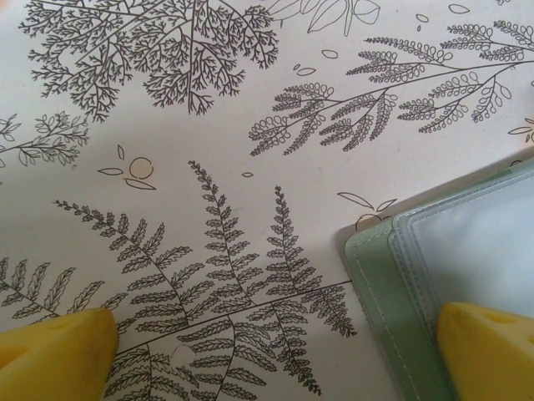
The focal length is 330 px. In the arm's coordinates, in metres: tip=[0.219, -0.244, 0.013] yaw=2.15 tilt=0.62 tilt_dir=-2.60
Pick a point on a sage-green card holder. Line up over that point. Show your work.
Sage-green card holder: at (442, 252)
Spot straight below the gripper: (275, 318)
Gap right in the image ≈ 0.050 m
Gap up in the image ≈ 0.018 m
Image right, in the arm's axes = (cos(yaw), sin(yaw)) = (cos(2.15), sin(2.15)) = (-0.547, 0.837)
Image up, in the arm's axes = (-sin(yaw), cos(yaw)) = (-0.837, -0.547)
Move = gap right · image right + gap up · image up = 0.050 · (-0.547, 0.837) + 0.018 · (-0.837, -0.547) = (-0.042, 0.032) m
Target = tip + move = (0.219, -0.244) + (-0.042, 0.032) = (0.177, -0.212) m
Length of the move = √((-0.042)² + 0.032²) = 0.053 m
Lined up before moving (within 0.02 m)? 0.053 ≥ 0.02, so no
